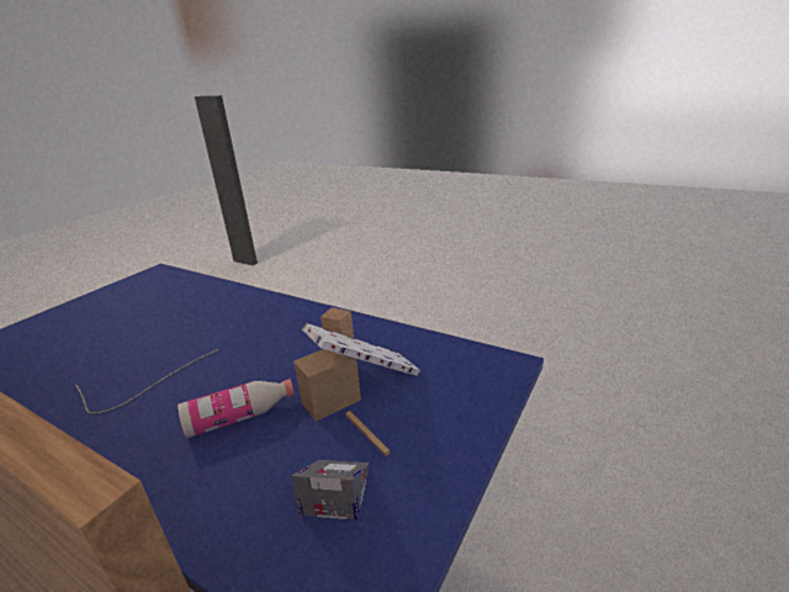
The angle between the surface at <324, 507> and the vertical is 0 degrees.
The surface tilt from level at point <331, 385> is 90 degrees.
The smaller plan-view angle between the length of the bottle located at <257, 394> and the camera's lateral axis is 25 degrees.
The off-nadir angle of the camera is 63 degrees.
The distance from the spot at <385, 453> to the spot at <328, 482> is 14.2 cm.
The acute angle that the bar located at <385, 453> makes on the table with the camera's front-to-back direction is 35 degrees.
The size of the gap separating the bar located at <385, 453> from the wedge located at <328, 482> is 2.6 cm.
